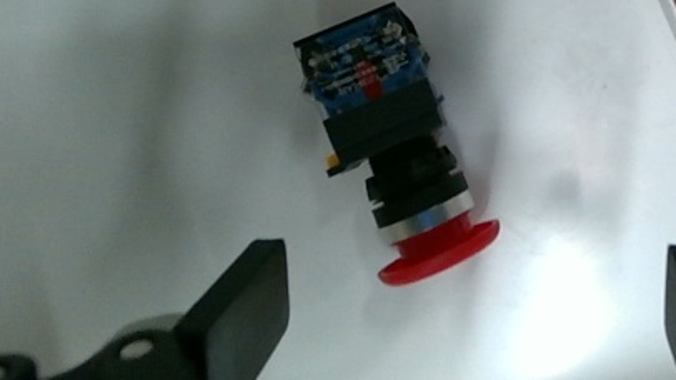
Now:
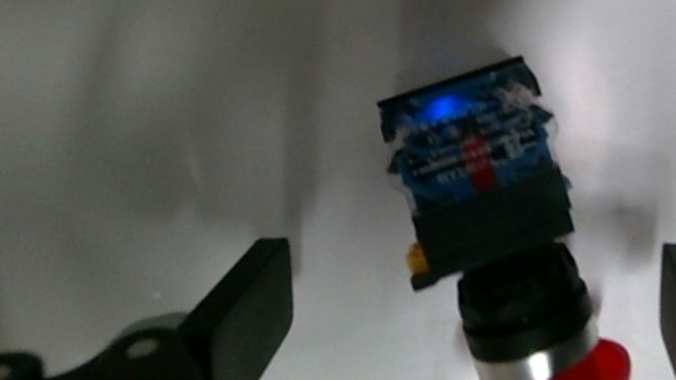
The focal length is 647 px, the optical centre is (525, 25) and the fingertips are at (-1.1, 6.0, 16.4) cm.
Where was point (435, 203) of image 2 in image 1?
[339, 110]
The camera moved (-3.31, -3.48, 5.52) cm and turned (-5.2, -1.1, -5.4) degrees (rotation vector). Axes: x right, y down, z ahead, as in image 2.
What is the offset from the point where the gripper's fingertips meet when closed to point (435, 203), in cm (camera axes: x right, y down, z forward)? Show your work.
Same point in image 1: (339, 110)
Lens distortion: small
Without the rotation = (339, 110) rotated by (5.2, 1.1, 5.4) degrees = (349, 34)
Parallax in y = 34 - 203 = -169 px
Pixels from centre = 34 - 25 = 9 px
Depth = (focal length * move down - pixels from centre * move ahead) / parallax = (647 * (-3.48) - 9 * 5.52) / (-169) = (-2251.56 - 49.68) / (-169) = -2301.24 / (-169) = 13.6 cm
Right of the camera = (x - centre x) * depth / focal length = (435 - 525) * 13.6 / 647 = -1.9 cm
Down from the camera = (y - centre y) * depth / focal length = (203 - 25) * 13.6 / 647 = 3.7 cm
From the fingertips = (right, down, depth) - fingertips = (-1.9, 3.7, 13.6) - (-1.1, 6.0, 16.4) = (-0.8, -2.3, -2.8) cm
Between the fingers? no
